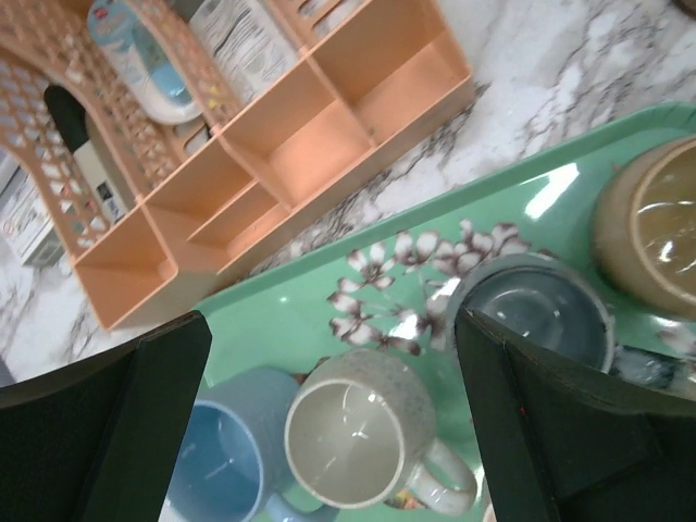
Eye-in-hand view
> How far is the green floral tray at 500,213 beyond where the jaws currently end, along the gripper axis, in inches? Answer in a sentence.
Ignoring sideways offset, the green floral tray at 500,213 is ahead of the fingertips along the approach axis by 5.8 in.
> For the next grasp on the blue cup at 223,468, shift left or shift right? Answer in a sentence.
In this image, the blue cup at 223,468 sits on the gripper's left.
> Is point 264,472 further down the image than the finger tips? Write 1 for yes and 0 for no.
1.
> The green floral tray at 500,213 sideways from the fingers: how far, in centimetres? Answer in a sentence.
The lateral offset of the green floral tray at 500,213 from the gripper fingertips is 11.8 cm to the right.
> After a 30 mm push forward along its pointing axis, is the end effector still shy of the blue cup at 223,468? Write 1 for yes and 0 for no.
0
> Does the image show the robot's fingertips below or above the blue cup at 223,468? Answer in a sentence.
In the image, the robot's fingertips are above the blue cup at 223,468.
